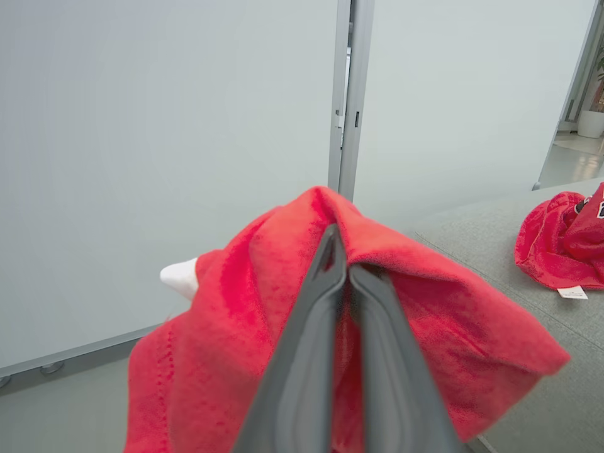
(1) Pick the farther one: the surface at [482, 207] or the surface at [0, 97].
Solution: That would be the surface at [482, 207].
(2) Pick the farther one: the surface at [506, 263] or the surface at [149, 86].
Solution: That would be the surface at [149, 86].
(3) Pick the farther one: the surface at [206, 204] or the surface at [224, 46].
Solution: That would be the surface at [206, 204].
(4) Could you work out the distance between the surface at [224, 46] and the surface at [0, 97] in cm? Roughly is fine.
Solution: About 31 cm, straight-line.
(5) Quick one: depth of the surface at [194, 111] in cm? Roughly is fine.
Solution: 53 cm, roughly.
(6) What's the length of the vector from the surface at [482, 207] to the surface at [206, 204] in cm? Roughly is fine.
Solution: Just about 53 cm.
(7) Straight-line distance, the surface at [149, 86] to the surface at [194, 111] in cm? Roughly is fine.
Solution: I get 7 cm.
